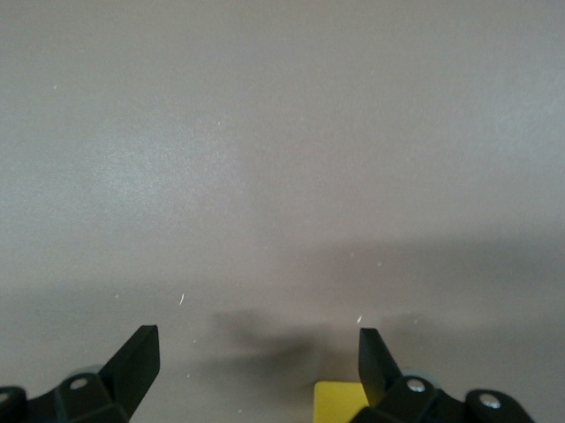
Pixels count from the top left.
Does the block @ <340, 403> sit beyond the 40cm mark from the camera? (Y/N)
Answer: N
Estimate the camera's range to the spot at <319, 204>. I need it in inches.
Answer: About 7.2in.
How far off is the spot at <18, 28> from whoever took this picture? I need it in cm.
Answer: Approximately 20.3cm.
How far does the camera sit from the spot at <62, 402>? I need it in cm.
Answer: 9.8cm from the camera.
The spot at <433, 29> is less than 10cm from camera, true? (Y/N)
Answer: N
